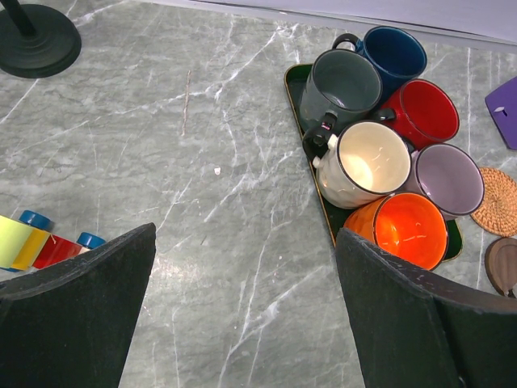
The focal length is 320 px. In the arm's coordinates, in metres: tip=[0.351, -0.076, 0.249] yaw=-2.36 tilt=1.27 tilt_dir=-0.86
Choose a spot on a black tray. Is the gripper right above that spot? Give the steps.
Black tray: at (296, 74)
Where the gripper would land: (212, 284)
Error right in the image ≈ 0.103 m
Error up in the image ≈ 0.299 m
Image right, in the arm's axes = (cos(yaw), sin(yaw)) = (cos(-2.36), sin(-2.36)) = (-0.710, -0.704)
Image up, in the arm's axes = (-sin(yaw), cos(yaw)) = (0.704, -0.710)
Move = error right × image right + error up × image up = 0.103 × (-0.710, -0.704) + 0.299 × (0.704, -0.710) = (0.137, -0.285) m
Target = tip + move = (0.351, -0.076) + (0.137, -0.285) = (0.488, -0.361) m
Length of the move = √(0.137² + (-0.285)²) = 0.316 m
Lined up (within 0.02 m)? 0.316 ≥ 0.02, so no
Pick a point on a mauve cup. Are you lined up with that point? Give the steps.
Mauve cup: at (446, 175)
Where the gripper would land: (212, 284)
Error right in the image ≈ 0.284 m
Error up in the image ≈ 0.136 m
Image right, in the arm's axes = (cos(yaw), sin(yaw)) = (cos(-2.36), sin(-2.36)) = (-0.710, -0.704)
Image up, in the arm's axes = (-sin(yaw), cos(yaw)) = (0.704, -0.710)
Move = error right × image right + error up × image up = 0.284 × (-0.710, -0.704) + 0.136 × (0.704, -0.710) = (-0.106, -0.296) m
Target = tip + move = (0.351, -0.076) + (-0.106, -0.296) = (0.245, -0.372) m
Length of the move = √((-0.106)² + (-0.296)²) = 0.314 m
Lined up (within 0.02 m)? 0.314 ≥ 0.02, so no
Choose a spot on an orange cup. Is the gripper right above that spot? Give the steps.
Orange cup: at (402, 222)
Where the gripper would land: (212, 284)
Error right in the image ≈ 0.224 m
Error up in the image ≈ 0.075 m
Image right, in the arm's axes = (cos(yaw), sin(yaw)) = (cos(-2.36), sin(-2.36)) = (-0.710, -0.704)
Image up, in the arm's axes = (-sin(yaw), cos(yaw)) = (0.704, -0.710)
Move = error right × image right + error up × image up = 0.224 × (-0.710, -0.704) + 0.075 × (0.704, -0.710) = (-0.106, -0.211) m
Target = tip + move = (0.351, -0.076) + (-0.106, -0.211) = (0.245, -0.287) m
Length of the move = √((-0.106)² + (-0.211)²) = 0.236 m
Lined up (within 0.02 m)? 0.236 ≥ 0.02, so no
